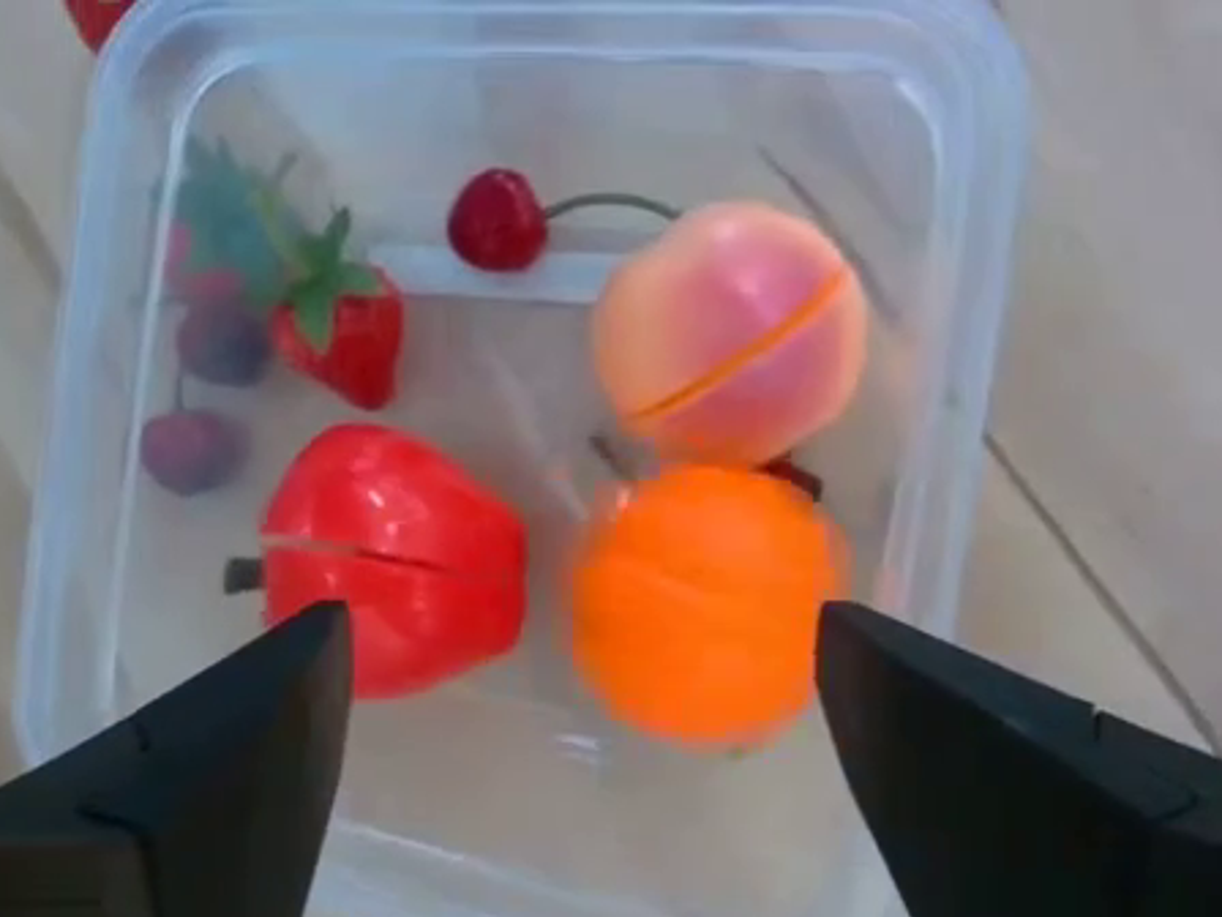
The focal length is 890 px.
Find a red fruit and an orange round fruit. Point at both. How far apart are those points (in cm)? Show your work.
Red fruit: at (192, 448), depth ≈ 23.5 cm
Orange round fruit: at (713, 563), depth ≈ 16.5 cm
Difference across the image ≈ 12.6 cm
Depth difference = 23.5 - 16.5 = 7.0 cm
Total distance = √(difference across the image² + depth difference²) = √(12.6² + 7.0²) = 14.4 cm
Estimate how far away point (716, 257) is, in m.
0.163
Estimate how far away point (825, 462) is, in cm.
20.2
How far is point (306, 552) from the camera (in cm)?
17.6
